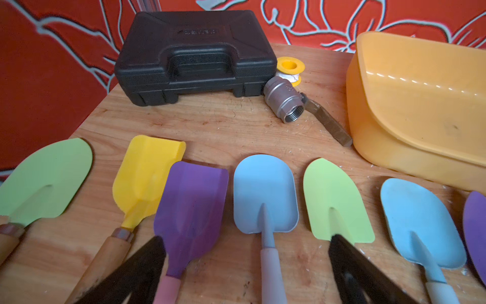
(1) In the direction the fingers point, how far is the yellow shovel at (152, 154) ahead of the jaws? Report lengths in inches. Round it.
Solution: approximately 5 in
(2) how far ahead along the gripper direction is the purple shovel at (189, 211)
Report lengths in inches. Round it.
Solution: approximately 3 in
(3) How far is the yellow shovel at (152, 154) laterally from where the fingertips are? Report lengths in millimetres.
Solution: 115 mm left
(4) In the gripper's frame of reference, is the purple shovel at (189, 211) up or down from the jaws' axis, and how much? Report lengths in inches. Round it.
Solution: 2 in down
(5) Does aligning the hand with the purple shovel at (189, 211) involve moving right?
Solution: no
